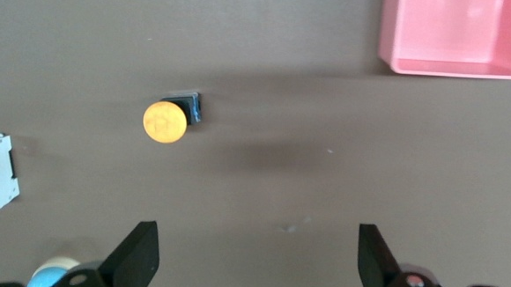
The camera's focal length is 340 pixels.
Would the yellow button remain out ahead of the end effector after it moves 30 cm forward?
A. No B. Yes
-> A.
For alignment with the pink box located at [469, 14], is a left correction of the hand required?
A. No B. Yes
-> A.
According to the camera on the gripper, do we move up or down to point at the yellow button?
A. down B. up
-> B.
